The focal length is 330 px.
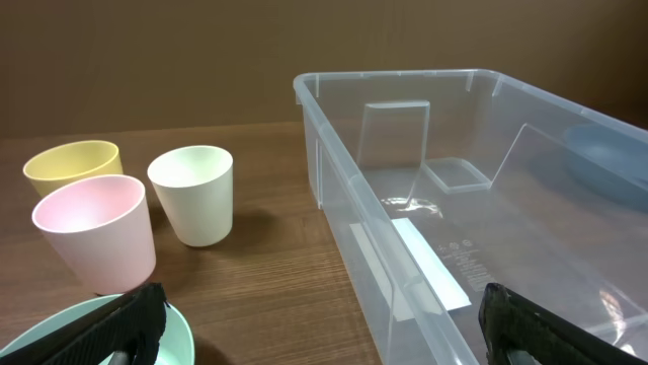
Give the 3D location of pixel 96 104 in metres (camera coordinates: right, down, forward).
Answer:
(-0.362, -0.124, 0.517)

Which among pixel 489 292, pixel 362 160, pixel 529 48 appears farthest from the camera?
pixel 529 48

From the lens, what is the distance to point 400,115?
44.0 centimetres

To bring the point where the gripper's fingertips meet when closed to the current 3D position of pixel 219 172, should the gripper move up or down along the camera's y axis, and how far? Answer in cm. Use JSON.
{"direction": "up", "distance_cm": 4.4}

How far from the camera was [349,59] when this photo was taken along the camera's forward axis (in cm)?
56.9

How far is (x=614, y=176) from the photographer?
295 mm

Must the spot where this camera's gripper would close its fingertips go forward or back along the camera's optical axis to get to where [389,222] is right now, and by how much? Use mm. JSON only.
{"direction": "forward", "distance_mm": 70}

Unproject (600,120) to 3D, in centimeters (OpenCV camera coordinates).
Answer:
(26.1, -6.0, 30.7)

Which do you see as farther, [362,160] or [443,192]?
[362,160]

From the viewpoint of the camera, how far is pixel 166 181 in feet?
1.013

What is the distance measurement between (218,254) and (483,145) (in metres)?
0.375

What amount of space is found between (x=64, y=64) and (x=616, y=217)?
706 millimetres

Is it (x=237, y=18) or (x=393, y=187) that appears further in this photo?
(x=237, y=18)

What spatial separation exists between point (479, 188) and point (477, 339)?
232 mm

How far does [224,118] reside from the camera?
574 mm

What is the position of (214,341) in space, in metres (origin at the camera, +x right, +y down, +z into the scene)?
(-0.084, 0.120, 0.248)

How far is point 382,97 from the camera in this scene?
16.87 inches

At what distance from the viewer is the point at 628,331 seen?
0.265m

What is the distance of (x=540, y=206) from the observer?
37.9 centimetres

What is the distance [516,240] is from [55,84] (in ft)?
2.178

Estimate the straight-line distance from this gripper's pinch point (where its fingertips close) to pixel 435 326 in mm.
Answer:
49

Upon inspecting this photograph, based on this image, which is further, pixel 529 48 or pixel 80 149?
pixel 529 48

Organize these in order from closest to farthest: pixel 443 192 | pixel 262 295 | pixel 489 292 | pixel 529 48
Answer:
pixel 489 292
pixel 262 295
pixel 443 192
pixel 529 48

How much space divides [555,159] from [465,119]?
0.465 feet

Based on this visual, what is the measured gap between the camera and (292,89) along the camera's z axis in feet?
1.886

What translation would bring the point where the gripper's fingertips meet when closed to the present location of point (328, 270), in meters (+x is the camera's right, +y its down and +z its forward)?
(0.005, 0.048, 0.215)

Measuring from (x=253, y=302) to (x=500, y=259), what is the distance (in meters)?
0.245
